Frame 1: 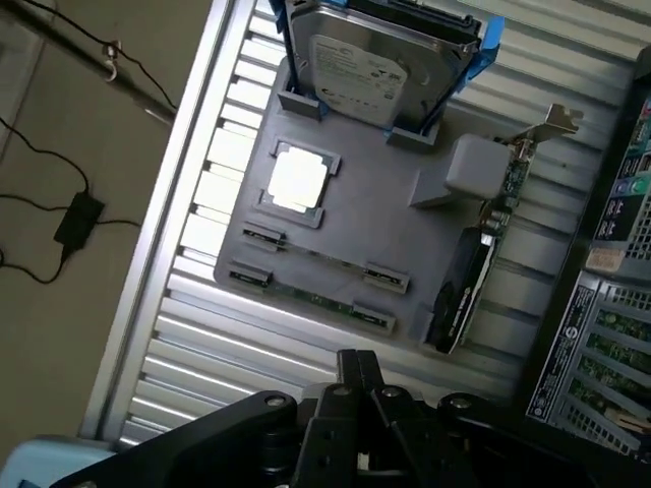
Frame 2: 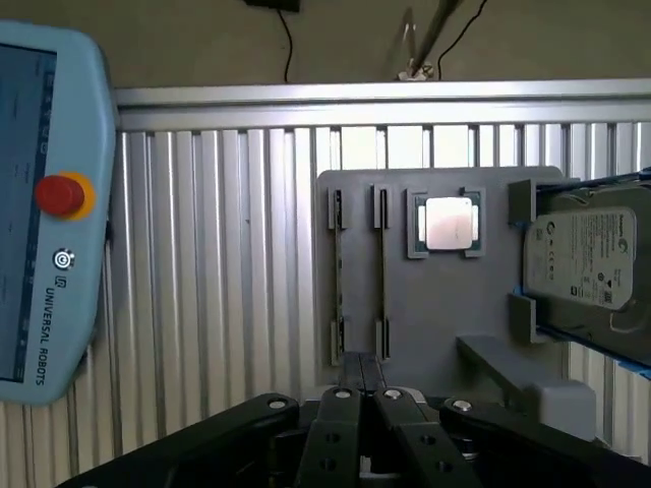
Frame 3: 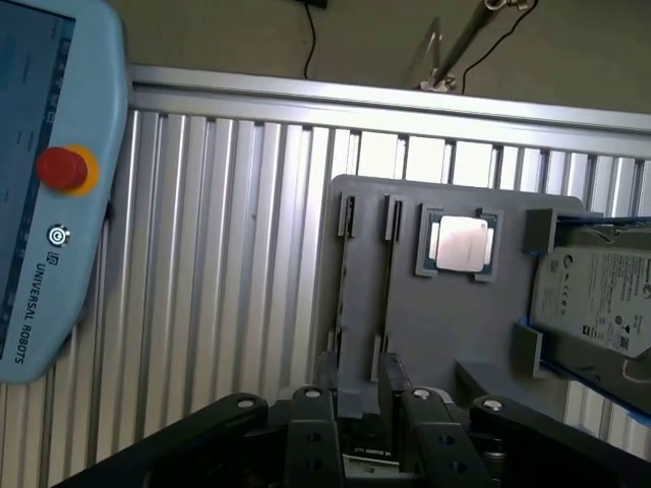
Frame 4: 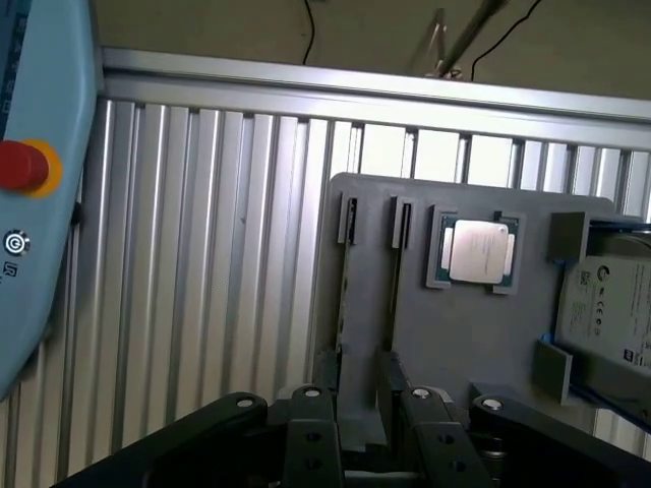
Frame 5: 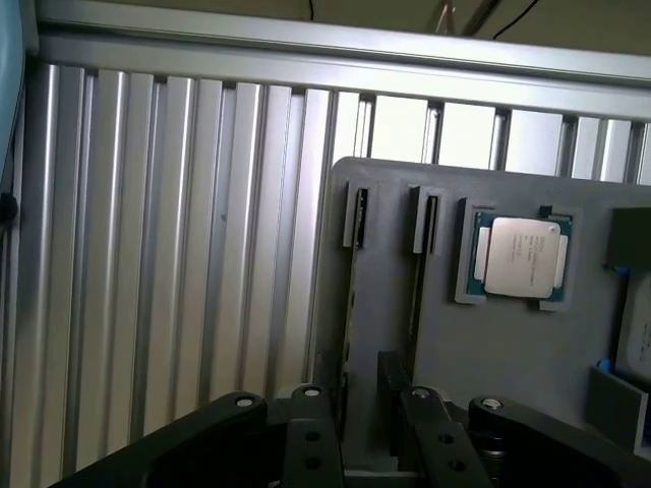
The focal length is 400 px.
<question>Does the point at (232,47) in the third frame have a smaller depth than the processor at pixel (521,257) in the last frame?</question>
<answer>no</answer>
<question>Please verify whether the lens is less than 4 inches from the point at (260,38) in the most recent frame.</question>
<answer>no</answer>
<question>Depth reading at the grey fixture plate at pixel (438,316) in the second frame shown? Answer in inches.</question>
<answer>13 inches</answer>
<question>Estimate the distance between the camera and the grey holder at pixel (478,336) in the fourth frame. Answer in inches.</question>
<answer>11 inches</answer>
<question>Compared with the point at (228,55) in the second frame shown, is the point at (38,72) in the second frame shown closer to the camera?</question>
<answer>yes</answer>
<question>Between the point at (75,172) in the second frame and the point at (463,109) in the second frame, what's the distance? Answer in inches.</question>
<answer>13 inches</answer>
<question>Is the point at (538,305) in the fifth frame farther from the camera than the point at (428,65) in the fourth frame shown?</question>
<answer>no</answer>
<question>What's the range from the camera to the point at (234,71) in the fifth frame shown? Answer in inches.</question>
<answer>9 inches</answer>
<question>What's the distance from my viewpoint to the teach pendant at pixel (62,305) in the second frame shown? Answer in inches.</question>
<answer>12 inches</answer>
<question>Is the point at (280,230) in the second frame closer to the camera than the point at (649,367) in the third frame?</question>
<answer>no</answer>
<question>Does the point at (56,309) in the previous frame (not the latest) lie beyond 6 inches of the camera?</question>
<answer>yes</answer>
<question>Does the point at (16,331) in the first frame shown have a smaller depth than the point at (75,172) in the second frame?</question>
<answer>no</answer>
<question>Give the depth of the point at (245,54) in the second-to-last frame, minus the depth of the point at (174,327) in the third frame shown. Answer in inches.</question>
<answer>31 inches</answer>
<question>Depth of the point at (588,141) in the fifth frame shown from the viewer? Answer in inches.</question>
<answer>9 inches</answer>
